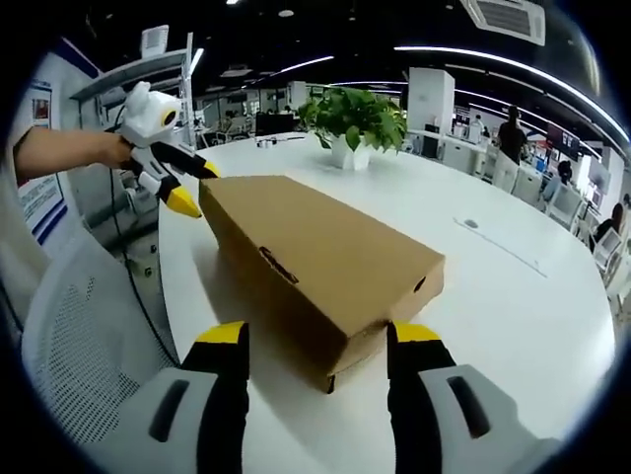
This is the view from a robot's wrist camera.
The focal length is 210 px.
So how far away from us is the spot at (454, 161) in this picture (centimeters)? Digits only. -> 242.9
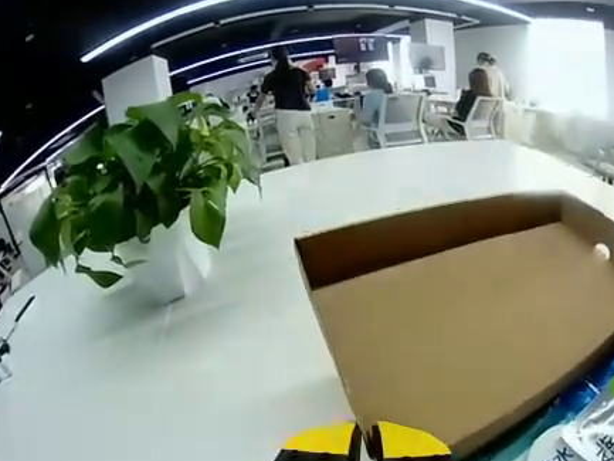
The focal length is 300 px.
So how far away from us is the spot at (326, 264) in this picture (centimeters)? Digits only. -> 21.9
